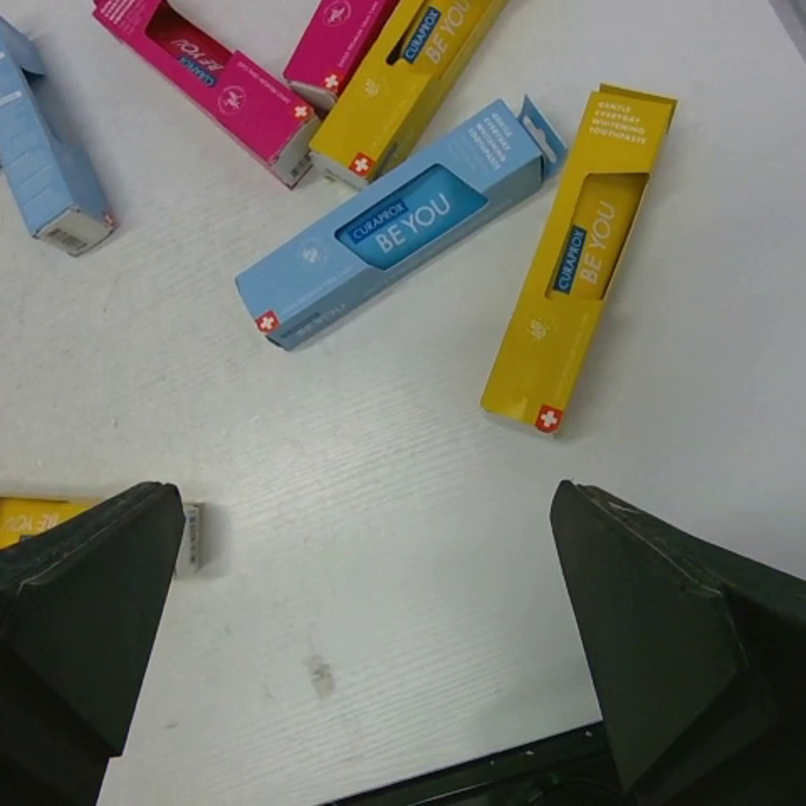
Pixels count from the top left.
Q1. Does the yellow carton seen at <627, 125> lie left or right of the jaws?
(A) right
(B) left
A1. (A)

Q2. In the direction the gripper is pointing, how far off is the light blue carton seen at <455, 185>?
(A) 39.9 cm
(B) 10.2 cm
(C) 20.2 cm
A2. (C)

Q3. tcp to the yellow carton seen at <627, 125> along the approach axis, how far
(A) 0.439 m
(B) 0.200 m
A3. (B)

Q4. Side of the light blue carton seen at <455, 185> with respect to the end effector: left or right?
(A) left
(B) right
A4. (B)

